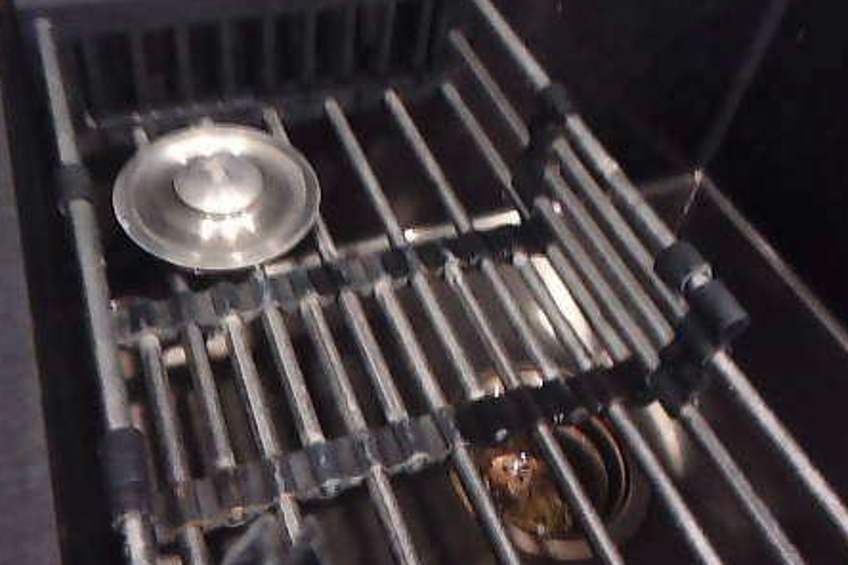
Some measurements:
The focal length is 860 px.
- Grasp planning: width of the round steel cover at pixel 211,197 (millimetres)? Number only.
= 86
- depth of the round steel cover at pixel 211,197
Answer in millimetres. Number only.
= 361
